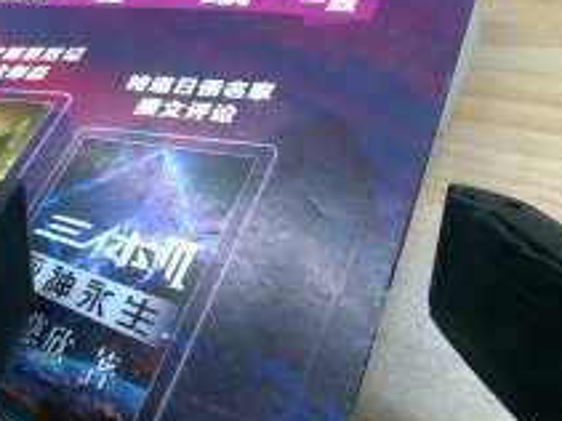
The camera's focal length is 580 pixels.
Prompt: Which is closer: the spot at (x=502, y=150), the spot at (x=3, y=1)?
Response: The spot at (x=3, y=1)

Prompt: If I'm looking through this camera, how far away is the spot at (x=182, y=102) (centimeters)?
Response: 10.5 cm

Prompt: Would you say the spot at (x=83, y=41) sits under 20 cm away from the camera? Return a boolean.
Response: True

Prompt: Can you measure the spot at (x=502, y=150) to the spot at (x=182, y=102) (centimeters)?
Response: 10.1 cm

Prompt: Camera-to-spot at (x=78, y=262) range (centimeters)?
Response: 8.8 cm

Prompt: Compute the norm of the vector from the spot at (x=336, y=225) to the spot at (x=3, y=1). In centimeters, please.
Response: 11.6 cm

Prompt: What's the z-distance of the spot at (x=480, y=310) from the camera (centimeters)?
Response: 9.0 cm

